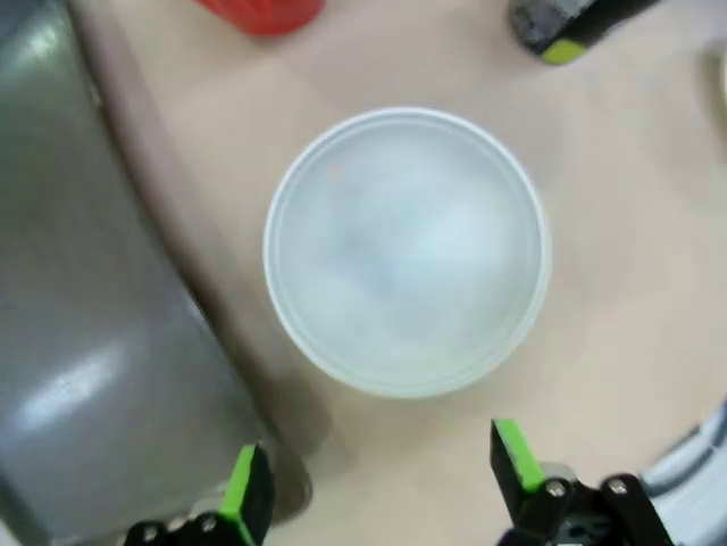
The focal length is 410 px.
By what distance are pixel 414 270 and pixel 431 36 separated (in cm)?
11.9

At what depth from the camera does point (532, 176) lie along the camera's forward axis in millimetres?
197

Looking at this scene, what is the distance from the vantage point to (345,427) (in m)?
0.215

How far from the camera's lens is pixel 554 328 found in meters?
0.207

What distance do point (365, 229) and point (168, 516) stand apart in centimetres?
21.0

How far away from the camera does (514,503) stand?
9.7cm

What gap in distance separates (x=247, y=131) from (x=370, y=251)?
83 mm

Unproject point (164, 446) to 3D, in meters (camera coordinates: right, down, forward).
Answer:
(-0.106, 0.091, 0.200)

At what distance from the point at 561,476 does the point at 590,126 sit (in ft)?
0.621

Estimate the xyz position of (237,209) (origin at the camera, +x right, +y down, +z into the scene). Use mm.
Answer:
(-56, -35, 191)

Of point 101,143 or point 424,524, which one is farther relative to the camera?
point 424,524

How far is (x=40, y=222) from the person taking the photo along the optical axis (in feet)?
0.566

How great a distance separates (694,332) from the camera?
212 mm

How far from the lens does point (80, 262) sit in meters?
0.179

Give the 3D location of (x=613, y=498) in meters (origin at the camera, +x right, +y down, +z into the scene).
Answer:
(0.064, 0.054, 0.078)

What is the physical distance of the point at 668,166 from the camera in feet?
0.660

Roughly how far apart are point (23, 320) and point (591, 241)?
0.322 metres

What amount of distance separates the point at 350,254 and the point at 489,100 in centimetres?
10.8

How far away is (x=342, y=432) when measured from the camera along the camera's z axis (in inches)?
8.49
